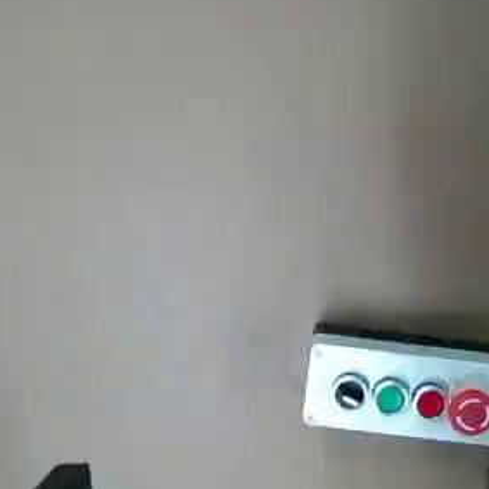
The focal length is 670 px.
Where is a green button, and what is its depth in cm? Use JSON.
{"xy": [389, 396], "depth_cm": 54.7}
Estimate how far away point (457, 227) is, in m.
0.601
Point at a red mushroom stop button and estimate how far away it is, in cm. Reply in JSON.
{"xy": [474, 410], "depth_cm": 53.9}
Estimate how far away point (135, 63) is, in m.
0.575
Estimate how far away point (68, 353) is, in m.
0.617
